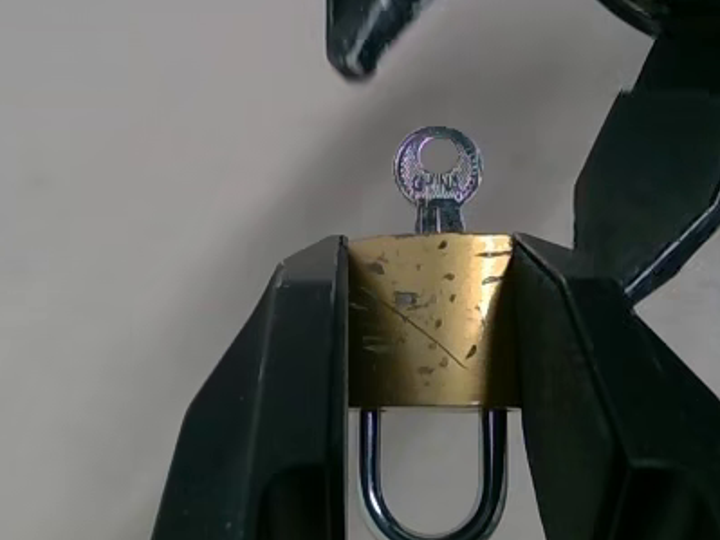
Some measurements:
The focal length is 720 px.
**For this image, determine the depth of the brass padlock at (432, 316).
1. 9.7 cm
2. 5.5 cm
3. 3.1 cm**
1

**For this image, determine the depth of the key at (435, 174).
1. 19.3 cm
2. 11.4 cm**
2

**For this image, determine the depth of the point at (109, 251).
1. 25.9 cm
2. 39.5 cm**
1

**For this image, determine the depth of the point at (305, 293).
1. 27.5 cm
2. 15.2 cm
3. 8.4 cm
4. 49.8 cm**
3

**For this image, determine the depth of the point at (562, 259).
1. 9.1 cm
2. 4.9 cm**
1

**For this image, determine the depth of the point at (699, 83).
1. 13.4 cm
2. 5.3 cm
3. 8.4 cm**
1

